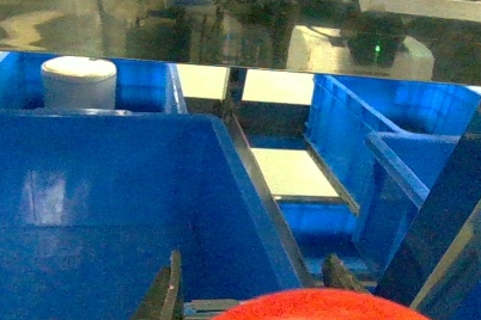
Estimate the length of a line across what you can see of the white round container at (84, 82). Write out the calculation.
Physical size ≈ 13.3 cm
Opposite edges: (43, 82), (115, 82)
Apparent size = 115 - 43 = 72 px
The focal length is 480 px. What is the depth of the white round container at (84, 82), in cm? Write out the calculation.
Distance = focal length · physical size / apparent size = 480 · 13.3 / 72 = 88.7 cm
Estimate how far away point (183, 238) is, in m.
0.67
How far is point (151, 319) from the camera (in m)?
0.08
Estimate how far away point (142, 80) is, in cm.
102.7
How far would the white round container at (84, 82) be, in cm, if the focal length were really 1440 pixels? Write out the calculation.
Distance = focal length · physical size / apparent size = 1440 · 13.3 / 72 = 266.0 cm
